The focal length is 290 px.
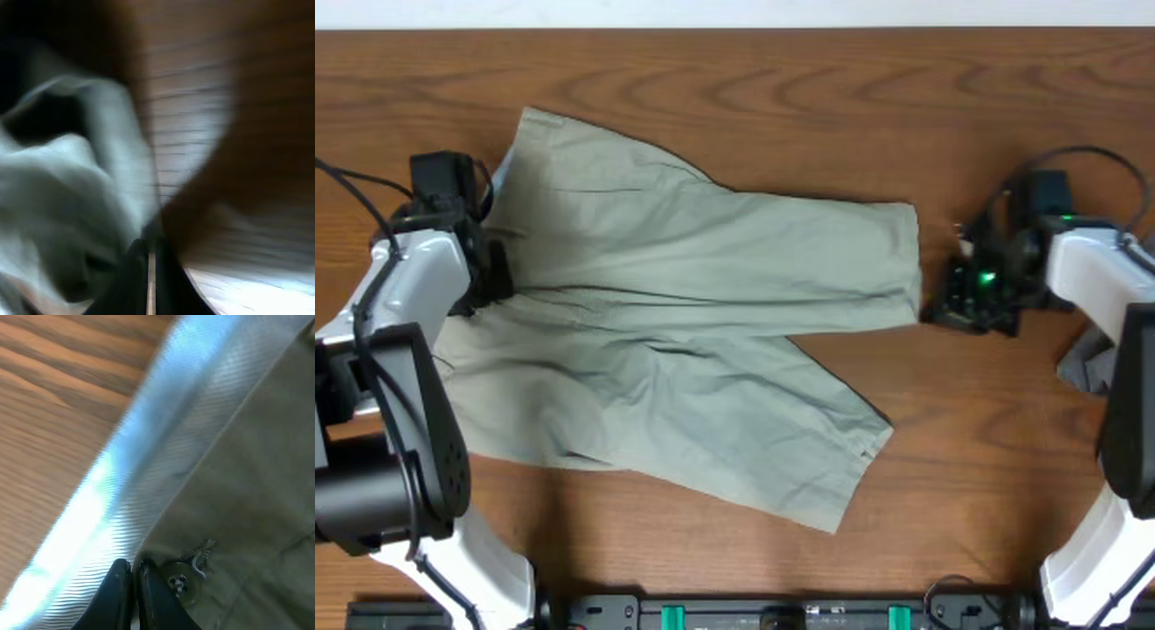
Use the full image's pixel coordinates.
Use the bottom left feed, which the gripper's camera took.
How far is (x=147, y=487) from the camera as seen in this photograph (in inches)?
4.17

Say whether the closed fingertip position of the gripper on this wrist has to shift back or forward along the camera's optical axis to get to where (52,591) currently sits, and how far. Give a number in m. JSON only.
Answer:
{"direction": "forward", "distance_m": 0.032}

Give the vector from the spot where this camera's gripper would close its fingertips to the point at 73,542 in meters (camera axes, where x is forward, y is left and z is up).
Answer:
(0.025, 0.027, 0.004)

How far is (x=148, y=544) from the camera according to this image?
0.103 m

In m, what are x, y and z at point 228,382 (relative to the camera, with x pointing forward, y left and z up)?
(0.098, -0.024, 0.030)

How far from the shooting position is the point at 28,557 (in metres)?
0.129

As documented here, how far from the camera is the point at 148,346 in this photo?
10.5cm

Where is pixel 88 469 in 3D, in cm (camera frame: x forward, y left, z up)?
(11.6, 2.9, 0.1)

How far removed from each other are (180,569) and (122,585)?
38 millimetres

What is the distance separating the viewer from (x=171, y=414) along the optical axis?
0.101 meters

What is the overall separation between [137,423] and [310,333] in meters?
0.061

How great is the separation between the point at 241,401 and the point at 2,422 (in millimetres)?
100

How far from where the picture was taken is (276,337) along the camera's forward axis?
3.66 inches

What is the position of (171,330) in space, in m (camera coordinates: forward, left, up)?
(0.102, -0.005, 0.051)

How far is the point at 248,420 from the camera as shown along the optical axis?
9.9 cm

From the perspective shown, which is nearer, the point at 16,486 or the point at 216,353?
the point at 216,353

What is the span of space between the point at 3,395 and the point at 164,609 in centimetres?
11.0

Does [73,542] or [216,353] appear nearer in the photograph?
[216,353]

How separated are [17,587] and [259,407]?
13.3 cm

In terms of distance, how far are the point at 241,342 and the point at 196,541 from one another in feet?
0.230

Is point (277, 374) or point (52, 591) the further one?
point (52, 591)

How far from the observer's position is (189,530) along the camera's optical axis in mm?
105

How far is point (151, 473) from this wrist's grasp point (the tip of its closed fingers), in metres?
0.036

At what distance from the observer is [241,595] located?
0.360 ft

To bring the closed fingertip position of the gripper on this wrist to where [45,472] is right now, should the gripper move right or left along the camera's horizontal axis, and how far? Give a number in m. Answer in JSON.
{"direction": "left", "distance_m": 0.040}
